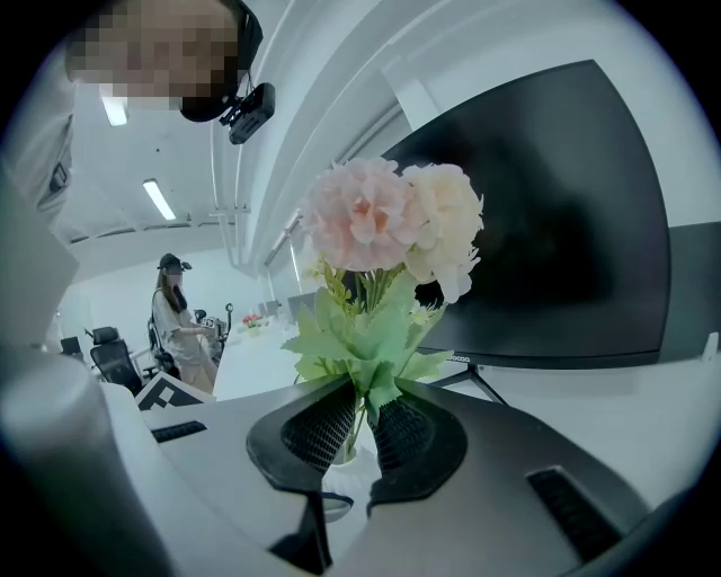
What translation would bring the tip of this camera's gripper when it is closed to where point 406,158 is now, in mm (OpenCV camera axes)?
(72, -245, 106)

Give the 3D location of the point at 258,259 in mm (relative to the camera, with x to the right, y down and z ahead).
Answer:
(-2002, -550, 2985)

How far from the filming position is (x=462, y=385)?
28.8 centimetres

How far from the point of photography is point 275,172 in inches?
42.88

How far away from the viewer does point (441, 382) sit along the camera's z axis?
0.998ft

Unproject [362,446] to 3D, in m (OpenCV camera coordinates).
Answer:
(0.000, 0.260, 0.219)

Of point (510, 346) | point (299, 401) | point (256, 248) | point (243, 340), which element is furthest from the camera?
point (256, 248)

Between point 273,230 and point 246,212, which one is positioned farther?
point 273,230

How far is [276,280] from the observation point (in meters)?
2.642

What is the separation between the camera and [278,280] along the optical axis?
2515 mm

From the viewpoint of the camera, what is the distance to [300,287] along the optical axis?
1851 mm

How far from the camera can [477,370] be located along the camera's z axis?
0.955 ft

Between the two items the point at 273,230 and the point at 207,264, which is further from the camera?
the point at 207,264

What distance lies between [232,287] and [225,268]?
44.1 cm

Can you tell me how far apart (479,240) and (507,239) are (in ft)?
0.110

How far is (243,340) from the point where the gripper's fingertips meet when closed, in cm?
149.3

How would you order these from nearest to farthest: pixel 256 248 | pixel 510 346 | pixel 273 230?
1. pixel 510 346
2. pixel 273 230
3. pixel 256 248

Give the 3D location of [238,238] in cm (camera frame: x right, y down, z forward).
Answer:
(-178.6, -72.0, 209.8)

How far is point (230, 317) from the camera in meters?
2.672

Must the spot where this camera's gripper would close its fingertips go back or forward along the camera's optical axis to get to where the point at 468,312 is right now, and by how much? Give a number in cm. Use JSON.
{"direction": "forward", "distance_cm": 10.9}

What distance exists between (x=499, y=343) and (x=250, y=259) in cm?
380.4

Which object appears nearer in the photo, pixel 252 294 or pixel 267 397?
pixel 267 397

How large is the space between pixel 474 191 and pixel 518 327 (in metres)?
0.178

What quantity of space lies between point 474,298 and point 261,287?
3830 millimetres

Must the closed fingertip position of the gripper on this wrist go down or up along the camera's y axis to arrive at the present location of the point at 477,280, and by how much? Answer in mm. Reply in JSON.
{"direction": "up", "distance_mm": 63}

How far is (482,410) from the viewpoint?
0.170 ft

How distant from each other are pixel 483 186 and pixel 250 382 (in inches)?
31.24
